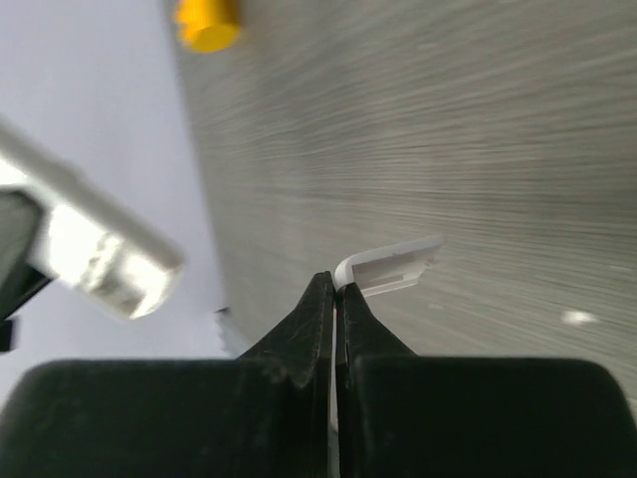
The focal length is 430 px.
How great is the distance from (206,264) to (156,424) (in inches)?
30.18

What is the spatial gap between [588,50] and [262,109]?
287 mm

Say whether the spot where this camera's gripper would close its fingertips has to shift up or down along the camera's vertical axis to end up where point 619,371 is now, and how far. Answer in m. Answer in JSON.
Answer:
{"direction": "down", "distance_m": 0.030}

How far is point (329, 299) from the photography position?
0.395ft

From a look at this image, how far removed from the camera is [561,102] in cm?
14.2

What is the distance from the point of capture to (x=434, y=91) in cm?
19.4

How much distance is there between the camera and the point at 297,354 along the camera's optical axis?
0.271ft

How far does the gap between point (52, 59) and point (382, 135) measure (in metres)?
0.602

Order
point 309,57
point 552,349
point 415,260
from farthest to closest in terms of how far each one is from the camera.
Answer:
point 309,57 > point 552,349 > point 415,260

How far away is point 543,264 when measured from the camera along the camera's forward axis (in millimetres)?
164

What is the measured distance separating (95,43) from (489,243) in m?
0.677

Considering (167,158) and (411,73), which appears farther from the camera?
(167,158)

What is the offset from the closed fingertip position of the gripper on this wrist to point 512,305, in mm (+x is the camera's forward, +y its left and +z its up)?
(33, -78, -12)

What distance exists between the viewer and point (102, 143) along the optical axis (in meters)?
0.671

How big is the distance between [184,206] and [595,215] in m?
0.682

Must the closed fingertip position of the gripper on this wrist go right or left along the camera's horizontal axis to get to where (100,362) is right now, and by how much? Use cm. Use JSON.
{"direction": "left", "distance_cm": 2.4}

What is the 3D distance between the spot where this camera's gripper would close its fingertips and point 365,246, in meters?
0.133

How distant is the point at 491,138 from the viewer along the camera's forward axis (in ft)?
0.565

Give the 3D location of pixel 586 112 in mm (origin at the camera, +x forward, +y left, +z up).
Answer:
(135, -88, 42)

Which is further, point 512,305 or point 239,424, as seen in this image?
point 512,305

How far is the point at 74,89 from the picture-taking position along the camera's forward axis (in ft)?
2.115

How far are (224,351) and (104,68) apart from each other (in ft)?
1.668

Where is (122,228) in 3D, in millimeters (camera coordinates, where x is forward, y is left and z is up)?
(186, 82, 4)

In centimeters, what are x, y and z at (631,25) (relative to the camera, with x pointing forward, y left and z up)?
(11.8, -9.1, 6.2)

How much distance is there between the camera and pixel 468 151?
0.185 m

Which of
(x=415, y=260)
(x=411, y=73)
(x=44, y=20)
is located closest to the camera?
(x=415, y=260)

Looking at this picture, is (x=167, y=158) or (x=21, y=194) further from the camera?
(x=167, y=158)
